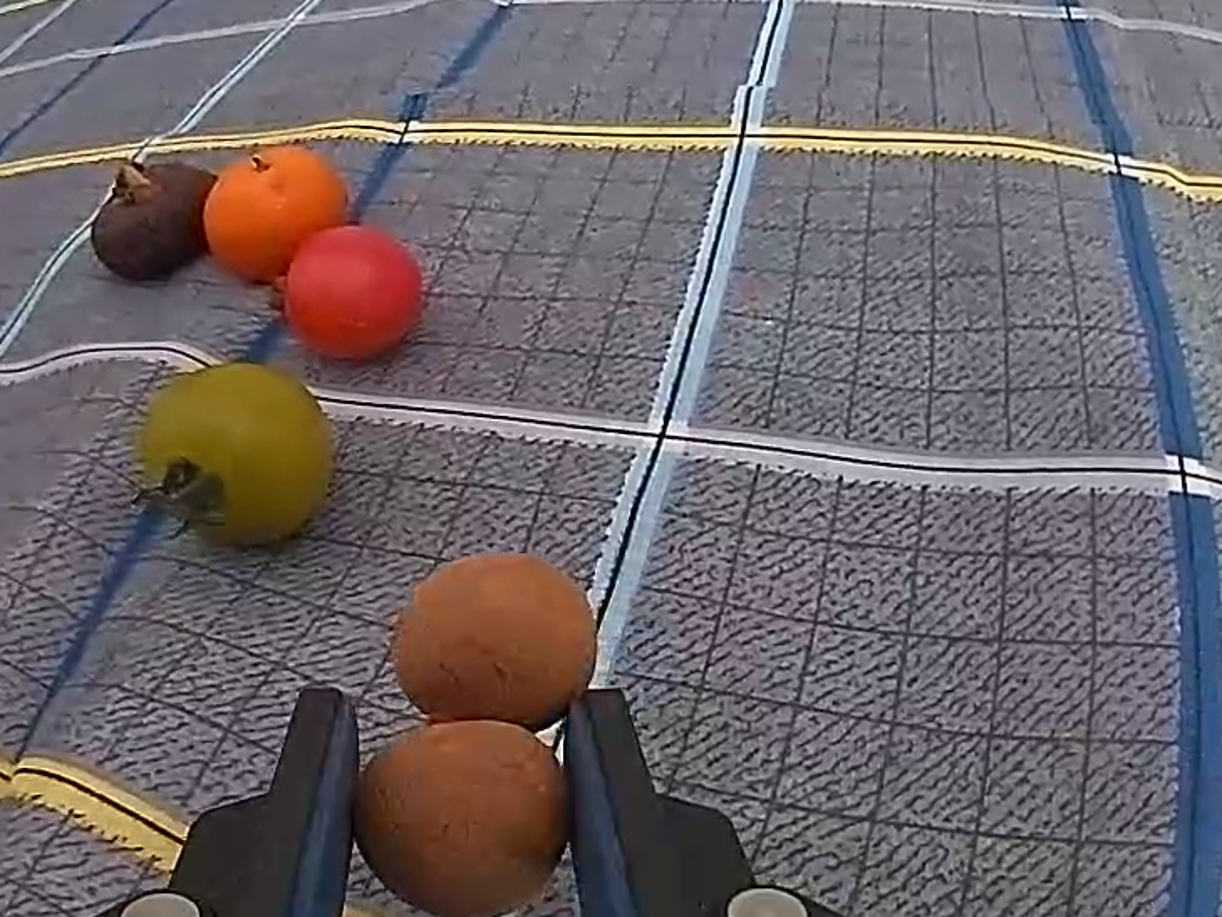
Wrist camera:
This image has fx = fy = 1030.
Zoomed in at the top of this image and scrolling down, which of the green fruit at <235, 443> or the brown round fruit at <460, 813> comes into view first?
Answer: the green fruit
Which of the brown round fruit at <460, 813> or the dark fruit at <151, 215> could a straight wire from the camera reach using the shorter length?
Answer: the brown round fruit
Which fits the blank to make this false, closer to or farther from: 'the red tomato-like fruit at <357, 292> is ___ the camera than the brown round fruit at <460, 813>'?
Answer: closer to
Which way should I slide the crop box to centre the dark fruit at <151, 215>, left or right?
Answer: left
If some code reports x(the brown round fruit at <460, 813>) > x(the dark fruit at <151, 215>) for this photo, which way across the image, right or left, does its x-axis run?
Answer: right
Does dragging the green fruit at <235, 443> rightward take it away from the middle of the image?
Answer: no
